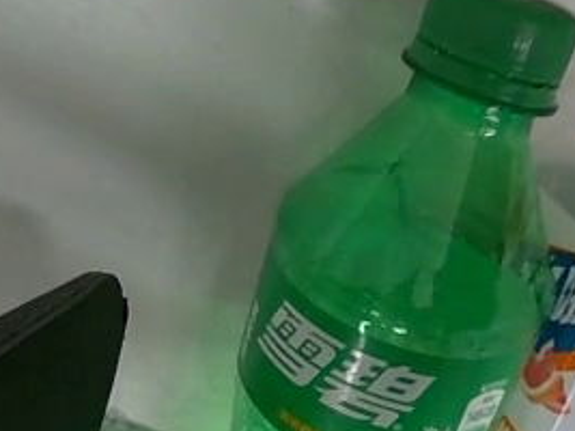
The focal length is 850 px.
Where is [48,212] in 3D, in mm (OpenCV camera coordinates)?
(-51, -1, 190)

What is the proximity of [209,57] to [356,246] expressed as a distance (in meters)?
0.05

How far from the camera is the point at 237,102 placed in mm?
187

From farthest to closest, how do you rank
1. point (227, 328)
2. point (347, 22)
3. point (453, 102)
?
1. point (227, 328)
2. point (347, 22)
3. point (453, 102)

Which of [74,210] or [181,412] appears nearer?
[74,210]

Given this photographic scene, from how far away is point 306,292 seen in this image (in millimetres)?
164

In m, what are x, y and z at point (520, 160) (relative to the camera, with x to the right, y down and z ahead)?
(0.046, -0.011, 0.165)

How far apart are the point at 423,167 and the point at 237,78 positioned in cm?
4.7

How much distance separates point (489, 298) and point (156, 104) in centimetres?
8.1

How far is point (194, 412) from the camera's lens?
22.8cm

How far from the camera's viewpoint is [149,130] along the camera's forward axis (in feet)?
0.61

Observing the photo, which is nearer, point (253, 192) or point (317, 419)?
point (317, 419)

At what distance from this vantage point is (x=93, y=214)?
0.632ft

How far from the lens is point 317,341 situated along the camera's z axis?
0.16 meters

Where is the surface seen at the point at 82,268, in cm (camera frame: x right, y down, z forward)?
(-4.6, 1.2, 19.9)

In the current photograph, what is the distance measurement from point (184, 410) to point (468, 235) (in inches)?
4.00

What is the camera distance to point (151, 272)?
20.4cm

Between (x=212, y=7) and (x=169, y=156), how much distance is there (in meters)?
0.03

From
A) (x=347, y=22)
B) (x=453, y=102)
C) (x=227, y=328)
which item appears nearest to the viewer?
(x=453, y=102)

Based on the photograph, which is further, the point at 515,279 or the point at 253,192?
the point at 253,192

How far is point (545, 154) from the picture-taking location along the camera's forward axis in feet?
0.65

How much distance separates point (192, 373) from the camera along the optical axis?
22.2 centimetres

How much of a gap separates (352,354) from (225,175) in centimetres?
5.6
